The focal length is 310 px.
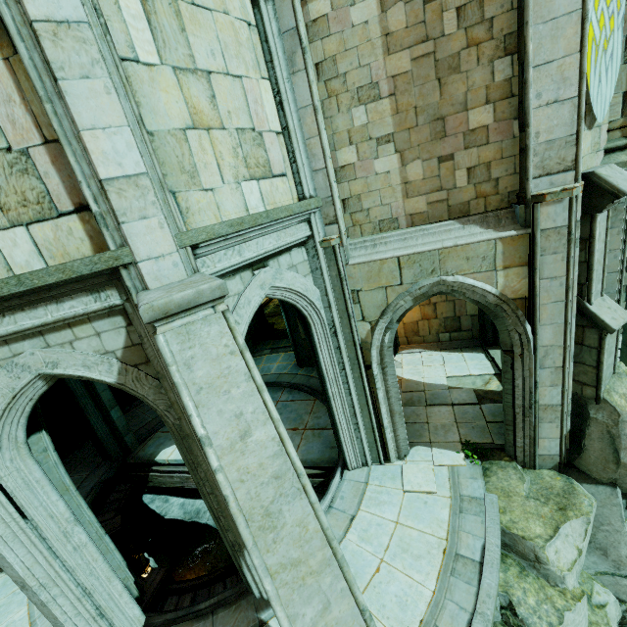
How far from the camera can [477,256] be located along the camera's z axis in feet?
20.2

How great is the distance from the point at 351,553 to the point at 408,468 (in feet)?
8.17

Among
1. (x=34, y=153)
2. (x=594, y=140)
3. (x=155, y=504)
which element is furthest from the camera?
(x=155, y=504)

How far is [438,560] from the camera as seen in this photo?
6227 mm

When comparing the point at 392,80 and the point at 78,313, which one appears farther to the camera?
the point at 392,80

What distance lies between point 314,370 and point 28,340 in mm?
10935

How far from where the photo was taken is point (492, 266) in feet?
20.3

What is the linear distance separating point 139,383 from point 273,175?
4.18 meters

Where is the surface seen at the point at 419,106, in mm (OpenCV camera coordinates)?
(1992, -3883, 5875)

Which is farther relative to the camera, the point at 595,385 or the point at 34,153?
the point at 595,385

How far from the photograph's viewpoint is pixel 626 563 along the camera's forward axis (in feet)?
22.7

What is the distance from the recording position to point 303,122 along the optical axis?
235 inches

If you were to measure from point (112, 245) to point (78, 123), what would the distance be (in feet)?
4.14

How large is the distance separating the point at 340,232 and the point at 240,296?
102 inches

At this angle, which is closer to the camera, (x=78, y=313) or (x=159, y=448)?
(x=78, y=313)

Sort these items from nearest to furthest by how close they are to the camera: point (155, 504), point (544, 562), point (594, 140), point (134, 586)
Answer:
point (594, 140), point (544, 562), point (134, 586), point (155, 504)

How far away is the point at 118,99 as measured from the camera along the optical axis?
343cm

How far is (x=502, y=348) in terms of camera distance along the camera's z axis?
7035 mm

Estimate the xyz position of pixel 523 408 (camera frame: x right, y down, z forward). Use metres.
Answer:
(4.79, 2.16, 7.15)

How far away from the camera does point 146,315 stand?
307 cm

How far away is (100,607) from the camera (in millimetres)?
5828

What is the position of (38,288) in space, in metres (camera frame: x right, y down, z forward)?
(-3.33, -0.30, 3.80)

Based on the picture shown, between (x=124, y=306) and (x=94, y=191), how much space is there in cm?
141
